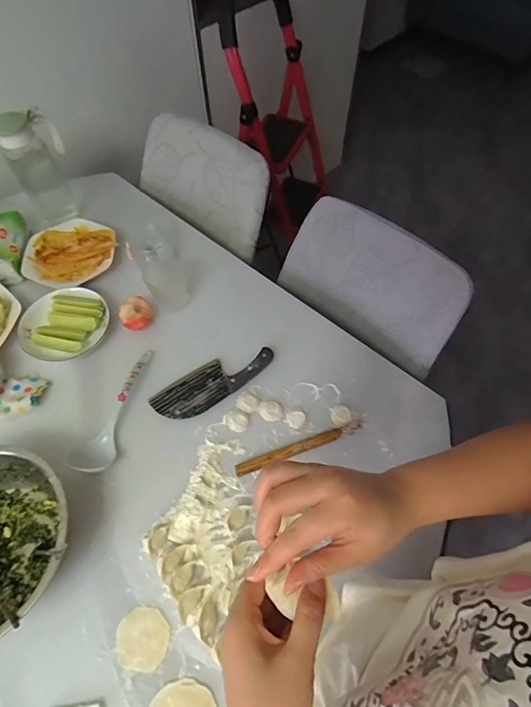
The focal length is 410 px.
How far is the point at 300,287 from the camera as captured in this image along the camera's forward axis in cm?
99.4

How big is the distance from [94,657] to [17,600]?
14.3 centimetres

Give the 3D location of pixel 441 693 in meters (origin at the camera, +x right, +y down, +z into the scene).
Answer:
(0.103, 0.200, 0.239)

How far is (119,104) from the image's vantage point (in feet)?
4.909

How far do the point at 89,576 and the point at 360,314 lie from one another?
711 millimetres

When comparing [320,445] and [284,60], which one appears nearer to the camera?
[320,445]

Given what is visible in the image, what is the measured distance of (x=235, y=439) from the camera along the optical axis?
0.746 metres

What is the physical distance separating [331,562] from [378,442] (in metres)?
0.463

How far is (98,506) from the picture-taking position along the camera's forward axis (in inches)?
27.36

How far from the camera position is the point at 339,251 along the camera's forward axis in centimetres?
87.7

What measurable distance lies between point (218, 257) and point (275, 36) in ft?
3.132

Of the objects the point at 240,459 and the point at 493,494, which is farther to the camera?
the point at 240,459

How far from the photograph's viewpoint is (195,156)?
42.32 inches

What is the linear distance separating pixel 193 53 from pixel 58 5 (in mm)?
451

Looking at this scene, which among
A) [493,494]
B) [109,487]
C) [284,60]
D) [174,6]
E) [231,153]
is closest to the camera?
[493,494]

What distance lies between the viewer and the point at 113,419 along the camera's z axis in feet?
2.471

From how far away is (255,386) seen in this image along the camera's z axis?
793 mm

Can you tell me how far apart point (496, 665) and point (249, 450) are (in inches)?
20.99

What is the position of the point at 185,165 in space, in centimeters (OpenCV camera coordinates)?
(-21.4, -50.6, 109.5)

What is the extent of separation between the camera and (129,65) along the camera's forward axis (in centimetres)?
141.6

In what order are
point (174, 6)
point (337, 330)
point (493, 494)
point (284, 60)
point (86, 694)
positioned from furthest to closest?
point (284, 60)
point (174, 6)
point (337, 330)
point (86, 694)
point (493, 494)

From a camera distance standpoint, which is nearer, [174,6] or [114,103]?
[174,6]

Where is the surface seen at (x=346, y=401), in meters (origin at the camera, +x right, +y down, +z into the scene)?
(0.155, 0.092, 0.776)
